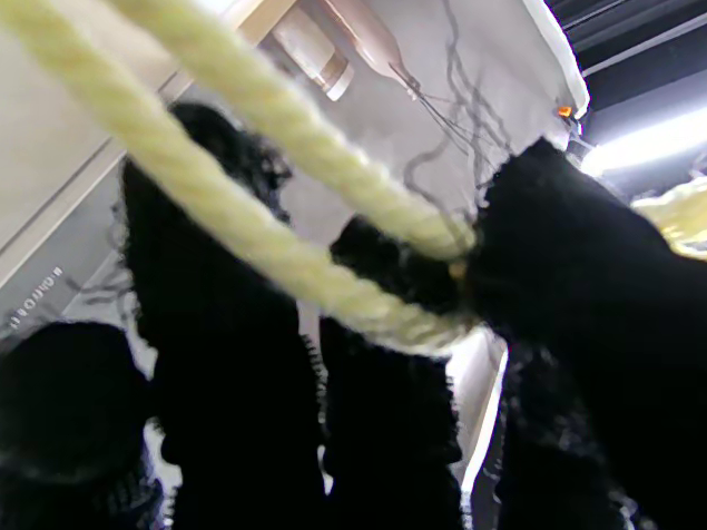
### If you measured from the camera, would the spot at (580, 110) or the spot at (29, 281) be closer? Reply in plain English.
It looks like the spot at (29, 281) is nearer.

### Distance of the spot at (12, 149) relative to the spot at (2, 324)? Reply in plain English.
It comes to 5.1 inches.

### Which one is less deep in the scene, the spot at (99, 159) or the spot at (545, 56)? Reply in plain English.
That would be the spot at (99, 159).

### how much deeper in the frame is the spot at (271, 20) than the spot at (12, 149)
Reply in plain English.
Around 8.2 inches, I think.

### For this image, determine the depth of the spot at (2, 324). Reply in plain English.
Roughly 15.0 inches from the viewpoint.

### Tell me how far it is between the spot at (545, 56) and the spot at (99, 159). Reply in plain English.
Somewhere around 34.8 inches.

